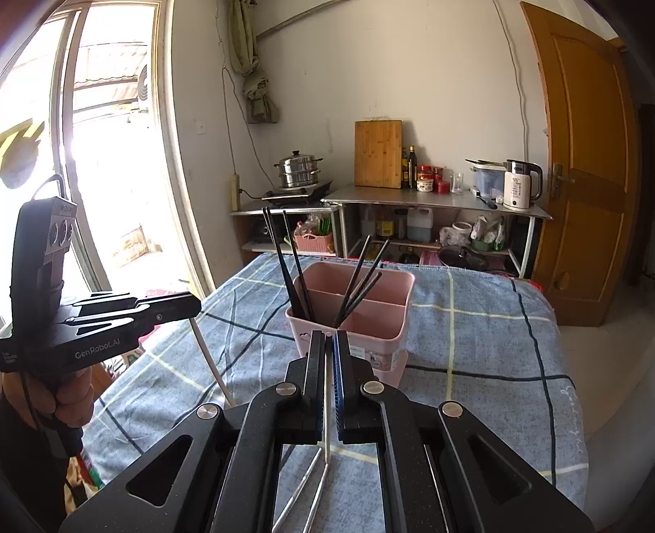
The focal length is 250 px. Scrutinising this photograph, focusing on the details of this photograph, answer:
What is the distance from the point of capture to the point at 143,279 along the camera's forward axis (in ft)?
7.93

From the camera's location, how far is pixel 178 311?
6.49 inches

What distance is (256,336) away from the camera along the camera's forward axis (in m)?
0.43

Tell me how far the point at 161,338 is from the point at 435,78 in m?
1.76

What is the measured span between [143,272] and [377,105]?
316.7 cm

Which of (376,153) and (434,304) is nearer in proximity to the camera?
(434,304)

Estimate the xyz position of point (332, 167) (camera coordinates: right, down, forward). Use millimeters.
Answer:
(45, -734, 1604)

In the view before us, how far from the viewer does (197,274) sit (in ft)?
4.73

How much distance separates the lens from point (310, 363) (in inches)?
3.67

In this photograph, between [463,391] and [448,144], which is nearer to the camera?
[463,391]

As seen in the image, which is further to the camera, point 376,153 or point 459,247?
point 376,153

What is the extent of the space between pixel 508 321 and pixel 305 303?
1.208 feet

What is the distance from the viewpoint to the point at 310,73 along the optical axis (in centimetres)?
130.4

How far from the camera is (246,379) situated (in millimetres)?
341

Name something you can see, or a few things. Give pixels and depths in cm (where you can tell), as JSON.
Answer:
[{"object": "window", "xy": [110, 144]}, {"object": "pink divided basket", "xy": [393, 340], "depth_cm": 24.9}]

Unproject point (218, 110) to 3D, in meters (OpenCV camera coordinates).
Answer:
(-0.662, -1.017, 1.210)

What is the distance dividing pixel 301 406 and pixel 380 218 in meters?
1.51

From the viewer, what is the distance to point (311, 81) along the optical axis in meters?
1.34
